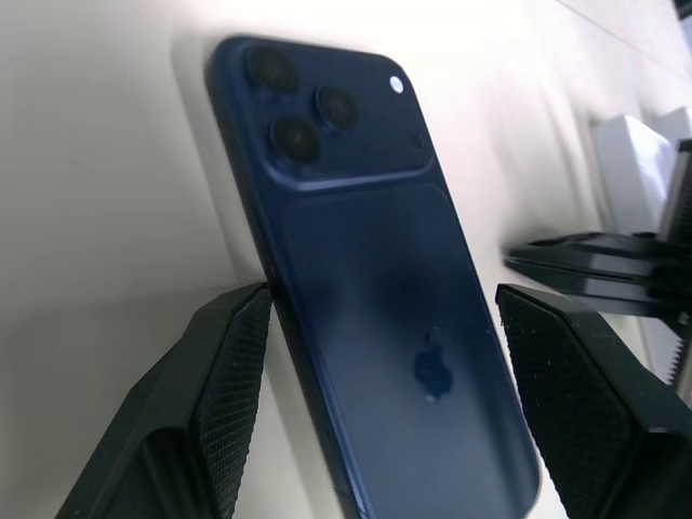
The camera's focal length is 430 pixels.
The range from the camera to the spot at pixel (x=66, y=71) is 89 millimeters.
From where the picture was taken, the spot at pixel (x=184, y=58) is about 105 millimeters away.
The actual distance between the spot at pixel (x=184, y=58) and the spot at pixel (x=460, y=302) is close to 103 millimeters.
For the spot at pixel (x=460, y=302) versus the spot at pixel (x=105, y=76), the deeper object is the spot at pixel (x=460, y=302).
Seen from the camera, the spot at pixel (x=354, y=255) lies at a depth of 111 millimeters.
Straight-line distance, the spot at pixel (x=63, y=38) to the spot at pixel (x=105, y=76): 11 millimeters.
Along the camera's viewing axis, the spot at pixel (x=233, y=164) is 105 millimeters out.
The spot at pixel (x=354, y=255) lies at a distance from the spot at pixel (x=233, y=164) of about 38 millimeters.
